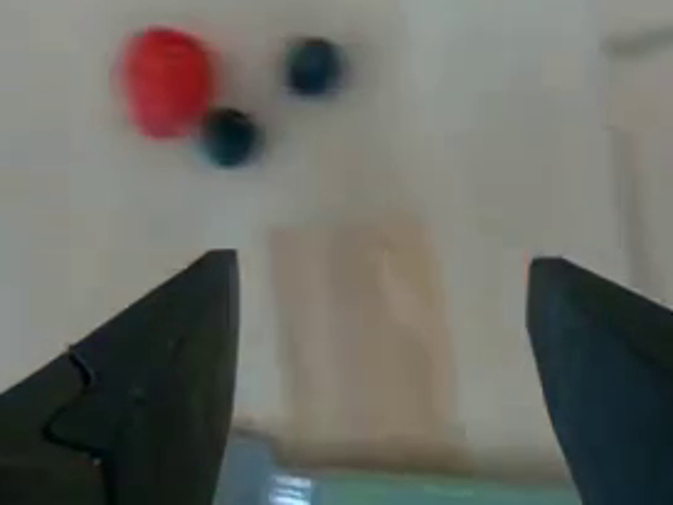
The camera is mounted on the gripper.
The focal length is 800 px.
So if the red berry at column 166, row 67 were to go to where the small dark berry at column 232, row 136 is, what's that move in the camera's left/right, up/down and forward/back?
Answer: Right 1.5 cm, down 1.6 cm and forward 0.5 cm.
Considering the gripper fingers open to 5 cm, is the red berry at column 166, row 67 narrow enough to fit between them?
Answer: Yes.
